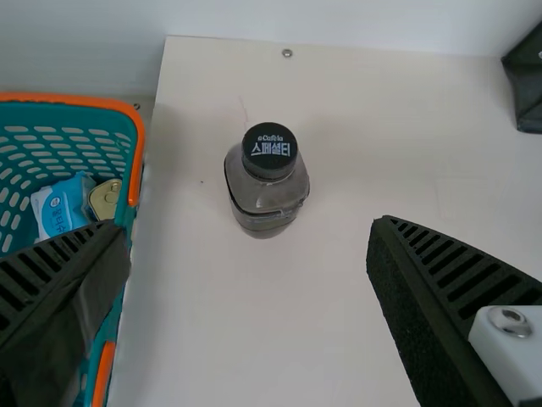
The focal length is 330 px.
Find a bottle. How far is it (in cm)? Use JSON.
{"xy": [267, 191], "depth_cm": 24.7}
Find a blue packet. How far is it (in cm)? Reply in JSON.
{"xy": [63, 208], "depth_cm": 45.2}
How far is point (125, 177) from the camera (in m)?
0.32
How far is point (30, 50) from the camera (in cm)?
48.6
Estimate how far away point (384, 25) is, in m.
0.43
